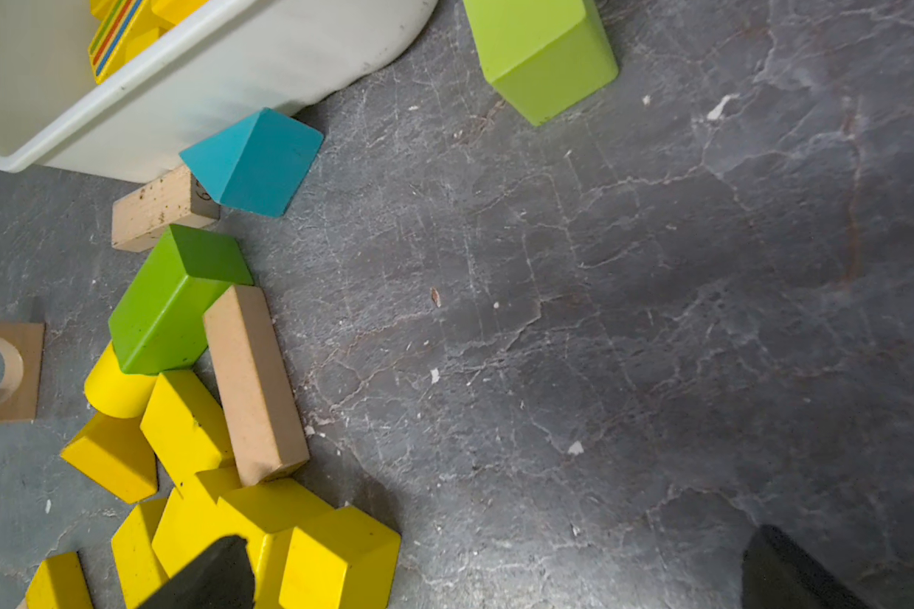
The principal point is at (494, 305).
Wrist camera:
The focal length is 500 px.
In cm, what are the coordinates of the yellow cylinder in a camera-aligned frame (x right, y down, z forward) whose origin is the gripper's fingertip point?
(-17.1, -0.9, 13.1)

